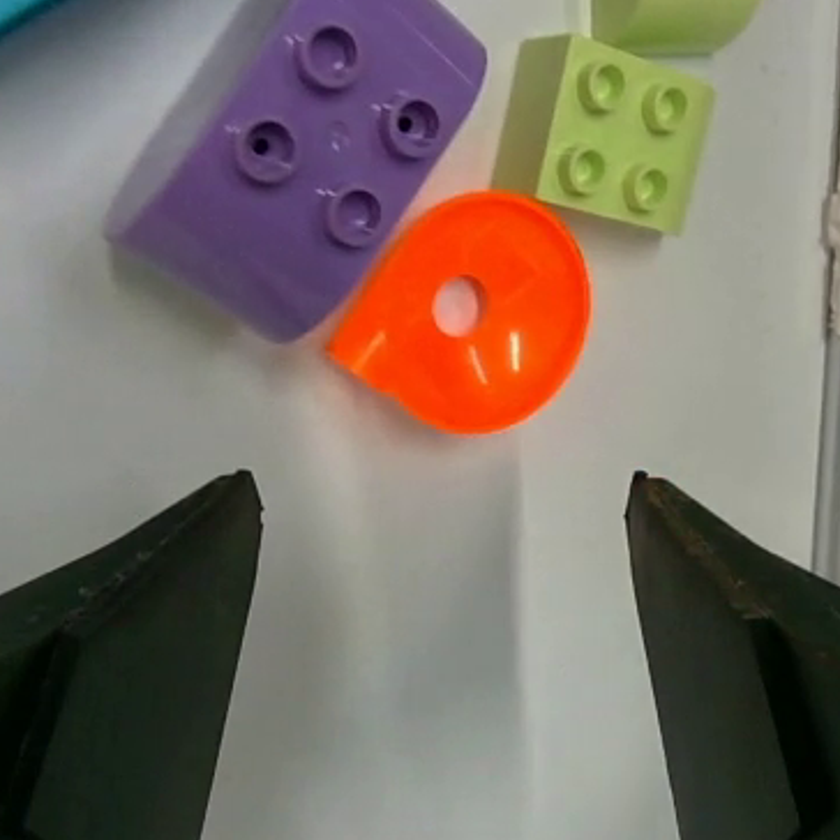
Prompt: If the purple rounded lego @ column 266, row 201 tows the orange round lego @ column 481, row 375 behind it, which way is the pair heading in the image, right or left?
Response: left

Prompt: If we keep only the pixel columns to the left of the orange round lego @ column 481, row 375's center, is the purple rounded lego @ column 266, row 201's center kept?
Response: yes

